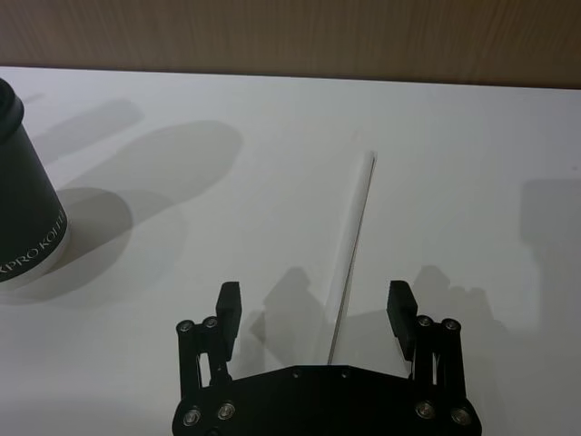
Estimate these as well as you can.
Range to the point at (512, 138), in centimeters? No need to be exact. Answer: 31 centimeters
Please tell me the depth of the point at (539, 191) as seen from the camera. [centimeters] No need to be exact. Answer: 27 centimeters
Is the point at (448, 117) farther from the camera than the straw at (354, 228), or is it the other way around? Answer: the point at (448, 117)
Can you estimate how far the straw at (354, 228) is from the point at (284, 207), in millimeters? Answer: 50 millimeters
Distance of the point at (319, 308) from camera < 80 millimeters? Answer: no
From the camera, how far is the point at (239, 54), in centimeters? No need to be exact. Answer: 37 centimeters
